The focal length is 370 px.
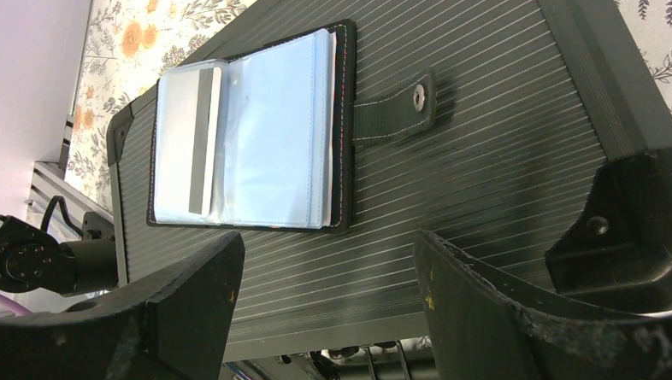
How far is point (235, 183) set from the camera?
20.1 cm

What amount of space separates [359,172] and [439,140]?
3.9cm

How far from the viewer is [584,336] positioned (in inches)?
1.96

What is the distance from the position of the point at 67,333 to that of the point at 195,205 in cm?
17.2

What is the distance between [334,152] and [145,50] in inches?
15.46

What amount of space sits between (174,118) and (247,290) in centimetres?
11.7

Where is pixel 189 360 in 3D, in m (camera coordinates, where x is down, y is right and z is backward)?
(0.044, -0.037, -0.092)

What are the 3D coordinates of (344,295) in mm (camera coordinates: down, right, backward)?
(49, 4, -172)

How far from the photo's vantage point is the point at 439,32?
0.157m

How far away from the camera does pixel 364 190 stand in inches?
6.67

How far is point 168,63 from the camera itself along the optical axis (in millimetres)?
422

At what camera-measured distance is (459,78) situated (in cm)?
15.1

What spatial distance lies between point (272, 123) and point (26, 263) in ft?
1.090

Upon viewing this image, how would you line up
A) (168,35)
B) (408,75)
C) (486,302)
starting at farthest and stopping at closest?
(168,35)
(408,75)
(486,302)

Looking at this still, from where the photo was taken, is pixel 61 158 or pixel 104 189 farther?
pixel 61 158

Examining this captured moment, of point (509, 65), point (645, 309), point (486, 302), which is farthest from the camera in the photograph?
point (509, 65)

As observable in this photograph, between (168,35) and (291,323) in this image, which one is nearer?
(291,323)

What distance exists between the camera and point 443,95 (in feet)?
0.505

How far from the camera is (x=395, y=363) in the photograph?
0.814ft

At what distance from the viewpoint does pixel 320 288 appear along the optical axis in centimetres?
17.9

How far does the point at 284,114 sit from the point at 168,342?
12.9 centimetres

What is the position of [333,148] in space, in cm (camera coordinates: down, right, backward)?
(-1.9, -0.1, -17.2)

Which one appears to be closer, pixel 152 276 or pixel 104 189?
pixel 152 276
